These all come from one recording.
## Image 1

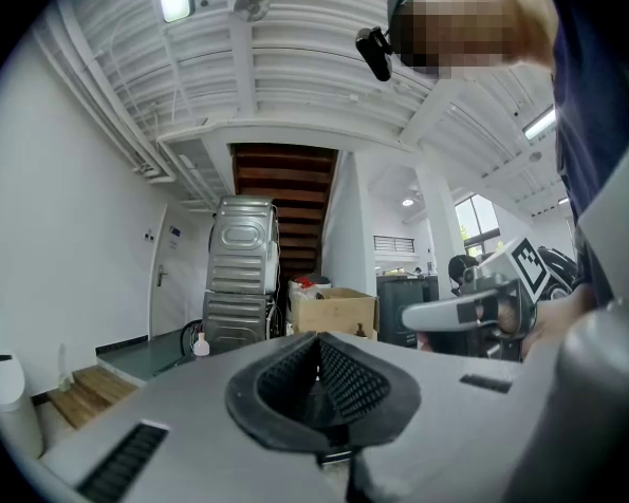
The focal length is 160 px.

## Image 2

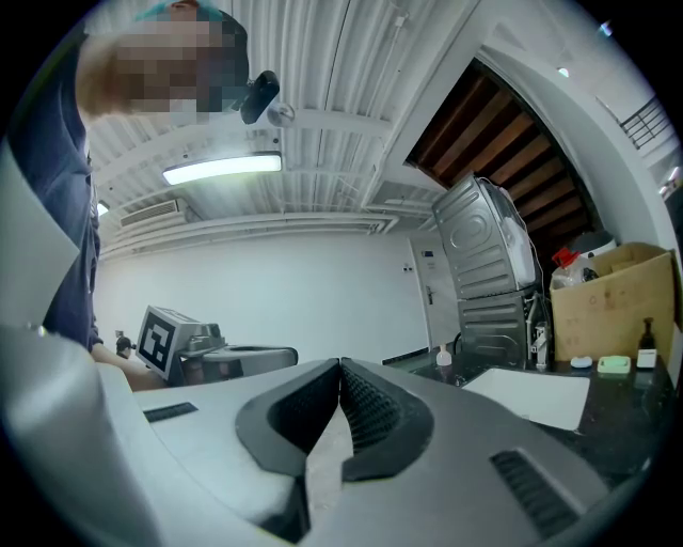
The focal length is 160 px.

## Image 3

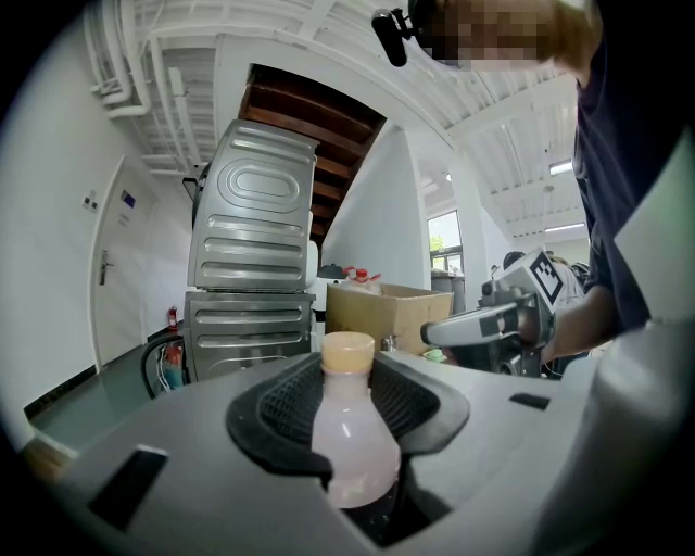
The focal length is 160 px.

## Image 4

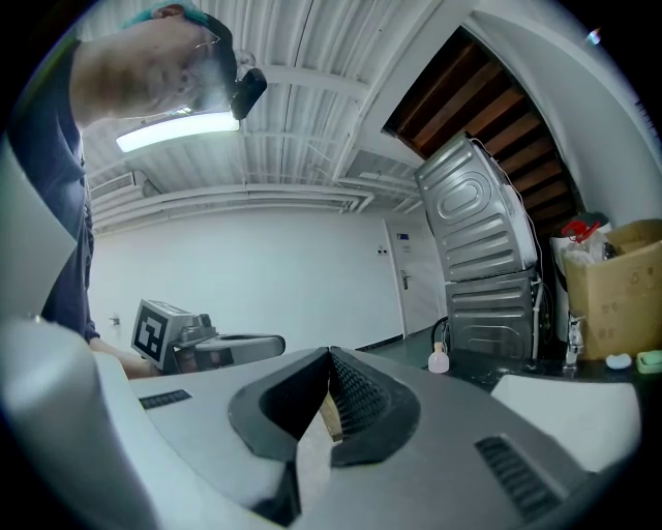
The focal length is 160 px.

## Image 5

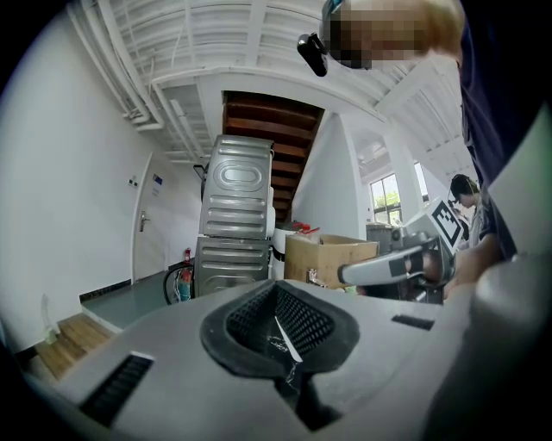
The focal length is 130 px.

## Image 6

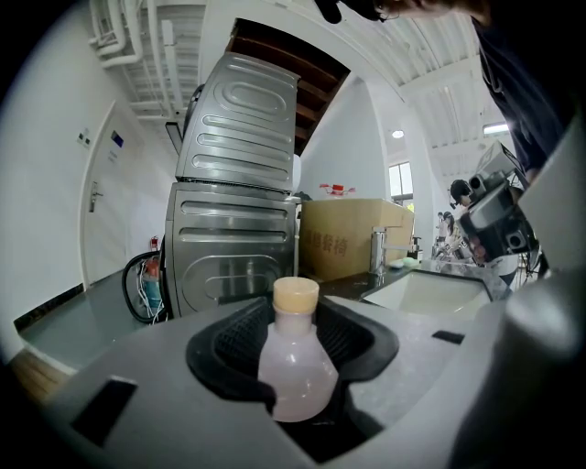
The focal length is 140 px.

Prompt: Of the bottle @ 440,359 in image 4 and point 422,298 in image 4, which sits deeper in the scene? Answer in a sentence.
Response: Measured from the camera, the farther of the bottle @ 440,359 in image 4 and point 422,298 in image 4 is point 422,298 in image 4.

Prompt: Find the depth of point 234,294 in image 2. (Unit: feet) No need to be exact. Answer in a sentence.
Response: The distance from the camera to point 234,294 in image 2 is 7 ft.

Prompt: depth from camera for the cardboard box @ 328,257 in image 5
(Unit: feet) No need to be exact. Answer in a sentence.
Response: The cardboard box @ 328,257 in image 5 is at a depth of 2 ft.

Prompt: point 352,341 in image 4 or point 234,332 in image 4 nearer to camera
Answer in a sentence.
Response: Of point 352,341 in image 4 and point 234,332 in image 4, the shallower in depth is point 234,332 in image 4.

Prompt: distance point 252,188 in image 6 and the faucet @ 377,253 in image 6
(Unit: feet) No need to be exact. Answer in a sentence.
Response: The 3D distance between point 252,188 in image 6 and the faucet @ 377,253 in image 6 comes to 2 ft.

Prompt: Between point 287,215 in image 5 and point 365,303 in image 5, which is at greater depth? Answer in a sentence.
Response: Of point 287,215 in image 5 and point 365,303 in image 5, the camera is farther from point 287,215 in image 5.

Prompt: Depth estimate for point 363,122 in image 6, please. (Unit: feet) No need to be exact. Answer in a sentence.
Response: The distance from the camera to point 363,122 in image 6 comes out to 4 ft.

